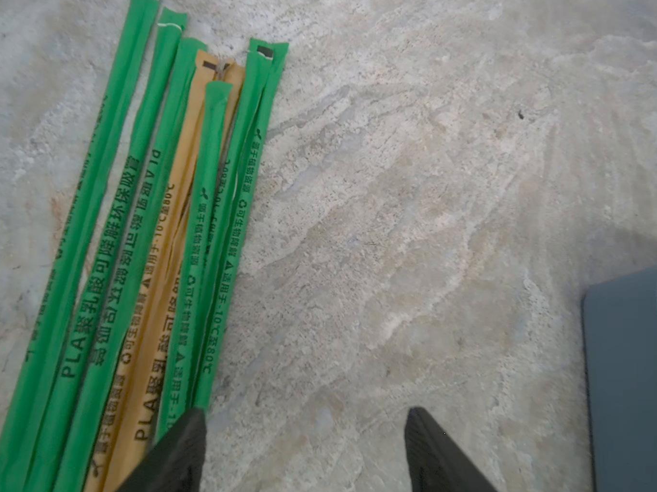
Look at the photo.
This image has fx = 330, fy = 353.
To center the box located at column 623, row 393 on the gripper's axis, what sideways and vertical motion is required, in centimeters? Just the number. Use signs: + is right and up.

[15.3, -4.7]

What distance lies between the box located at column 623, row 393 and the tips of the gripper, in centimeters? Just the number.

16.7

